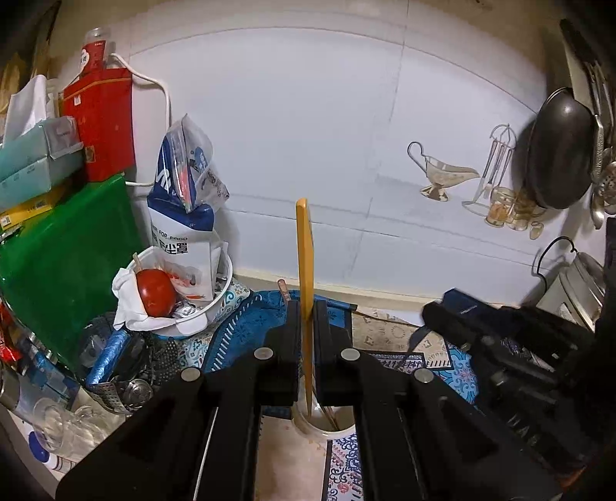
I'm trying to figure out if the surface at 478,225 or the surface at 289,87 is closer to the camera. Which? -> surface at 289,87
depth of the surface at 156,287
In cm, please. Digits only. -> 28
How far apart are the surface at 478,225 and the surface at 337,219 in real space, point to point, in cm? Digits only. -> 26
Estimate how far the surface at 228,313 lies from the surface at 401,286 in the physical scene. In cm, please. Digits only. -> 33
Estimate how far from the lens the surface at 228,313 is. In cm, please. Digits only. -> 36
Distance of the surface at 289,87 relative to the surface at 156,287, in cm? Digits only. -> 33
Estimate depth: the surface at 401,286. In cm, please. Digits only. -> 44
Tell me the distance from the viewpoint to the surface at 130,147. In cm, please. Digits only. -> 31
